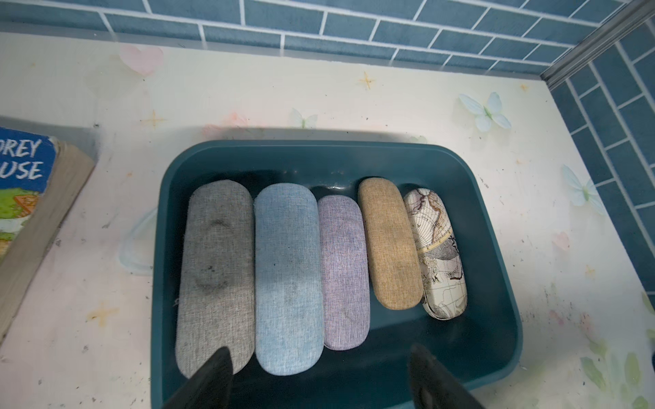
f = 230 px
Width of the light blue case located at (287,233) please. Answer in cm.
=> approximately 5.7 cm
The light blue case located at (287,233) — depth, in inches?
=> approximately 8.2 in
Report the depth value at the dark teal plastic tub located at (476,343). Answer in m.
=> approximately 0.264 m
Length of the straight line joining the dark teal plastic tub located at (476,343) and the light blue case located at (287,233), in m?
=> approximately 0.249 m
